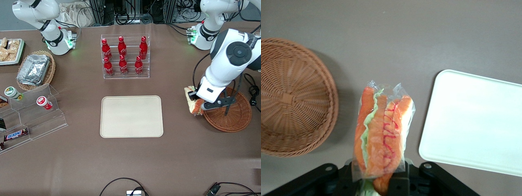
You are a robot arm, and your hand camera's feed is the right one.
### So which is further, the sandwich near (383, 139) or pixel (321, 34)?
pixel (321, 34)

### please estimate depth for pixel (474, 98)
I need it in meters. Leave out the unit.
0.440

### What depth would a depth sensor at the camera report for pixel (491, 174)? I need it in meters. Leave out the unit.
0.481

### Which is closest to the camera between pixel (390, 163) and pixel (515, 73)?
pixel (390, 163)

